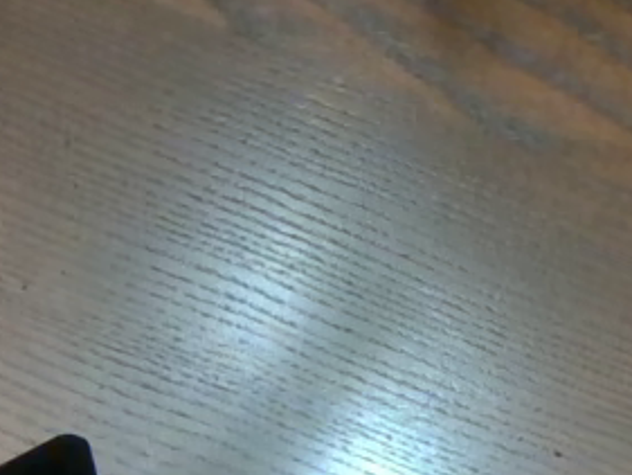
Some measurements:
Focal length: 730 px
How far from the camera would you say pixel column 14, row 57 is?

23.2 cm

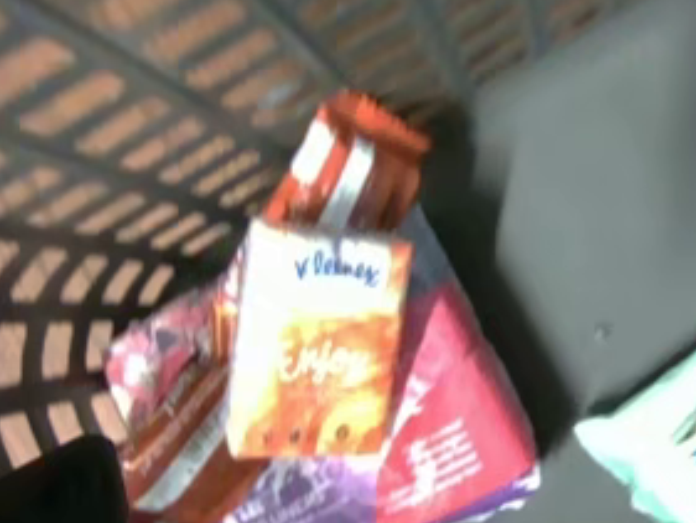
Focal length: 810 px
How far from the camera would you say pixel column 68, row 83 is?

20.2 cm

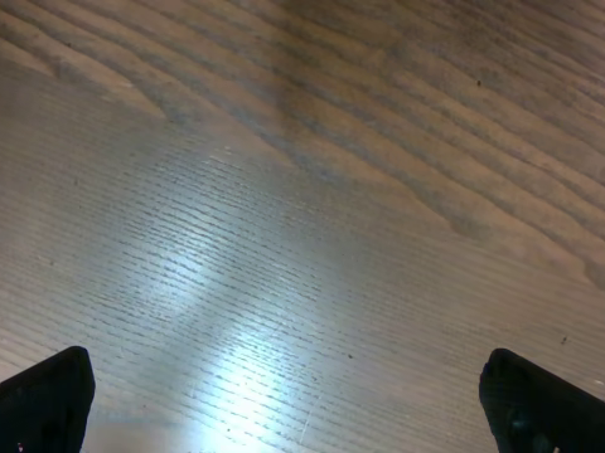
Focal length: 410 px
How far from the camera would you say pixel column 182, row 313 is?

23.9 cm

